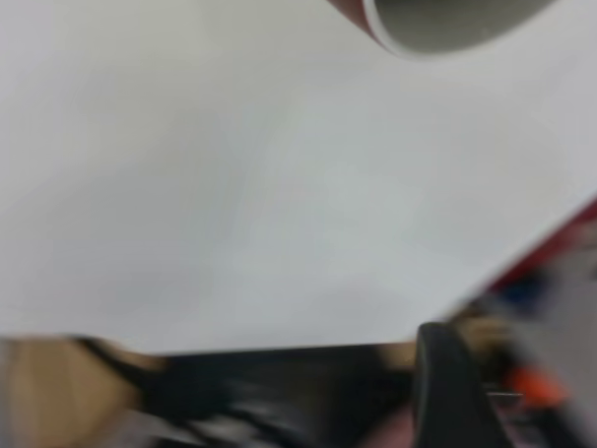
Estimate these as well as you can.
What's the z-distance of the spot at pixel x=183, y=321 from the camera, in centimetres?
43 centimetres

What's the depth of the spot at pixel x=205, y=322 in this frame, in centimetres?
44 centimetres

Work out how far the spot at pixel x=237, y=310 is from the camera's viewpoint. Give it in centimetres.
45 centimetres

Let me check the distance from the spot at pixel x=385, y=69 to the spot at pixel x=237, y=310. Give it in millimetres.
211 millimetres

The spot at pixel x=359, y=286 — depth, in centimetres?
51 centimetres

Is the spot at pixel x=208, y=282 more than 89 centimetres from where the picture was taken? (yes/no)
no

